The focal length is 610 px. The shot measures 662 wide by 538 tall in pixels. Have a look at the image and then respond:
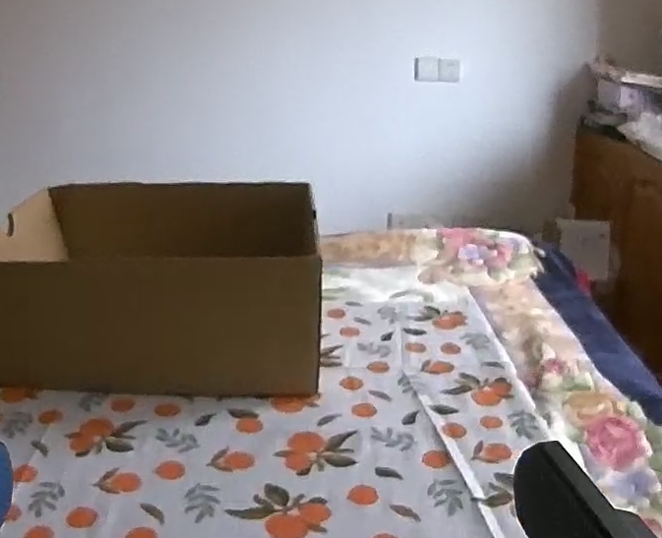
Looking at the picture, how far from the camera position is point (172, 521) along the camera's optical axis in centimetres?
35.3

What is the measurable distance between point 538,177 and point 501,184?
165mm

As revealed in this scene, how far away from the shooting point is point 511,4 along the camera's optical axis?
209.0 centimetres

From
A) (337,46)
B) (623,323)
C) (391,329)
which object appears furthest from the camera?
(337,46)

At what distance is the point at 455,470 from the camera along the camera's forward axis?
1.348 ft

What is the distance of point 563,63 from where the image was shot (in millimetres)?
2181

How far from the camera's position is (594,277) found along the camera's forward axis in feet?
6.567

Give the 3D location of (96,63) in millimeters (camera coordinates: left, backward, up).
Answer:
(874, -2080, 786)

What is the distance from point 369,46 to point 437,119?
378mm

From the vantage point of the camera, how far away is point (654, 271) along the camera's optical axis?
1.752 meters

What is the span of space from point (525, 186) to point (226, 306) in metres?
2.125

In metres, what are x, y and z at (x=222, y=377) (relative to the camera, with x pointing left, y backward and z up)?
(0.087, -0.481, -0.088)

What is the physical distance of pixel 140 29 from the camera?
2.045 metres

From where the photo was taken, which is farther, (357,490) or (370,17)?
(370,17)

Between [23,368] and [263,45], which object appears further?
[263,45]

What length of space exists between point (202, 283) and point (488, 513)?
26.3 cm

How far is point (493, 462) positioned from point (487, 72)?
6.692 ft

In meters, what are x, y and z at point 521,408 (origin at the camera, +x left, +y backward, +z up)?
(-0.161, -0.480, -0.115)

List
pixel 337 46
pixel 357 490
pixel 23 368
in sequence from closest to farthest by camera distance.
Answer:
1. pixel 357 490
2. pixel 23 368
3. pixel 337 46

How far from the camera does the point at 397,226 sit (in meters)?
2.402

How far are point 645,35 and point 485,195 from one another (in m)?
0.992

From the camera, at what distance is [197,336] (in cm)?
46.3

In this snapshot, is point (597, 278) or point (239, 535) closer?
point (239, 535)
